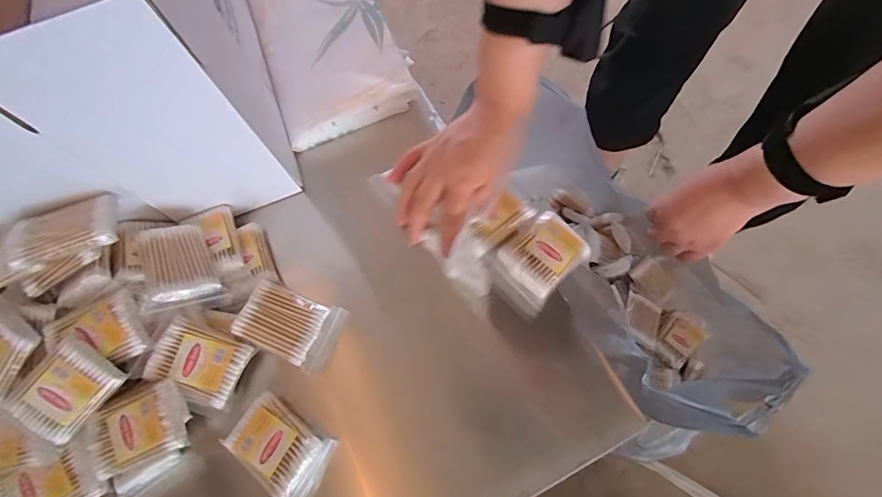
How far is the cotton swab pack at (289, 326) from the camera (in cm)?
39.5
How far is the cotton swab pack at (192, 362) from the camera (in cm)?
37.1
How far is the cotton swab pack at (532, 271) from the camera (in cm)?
40.6
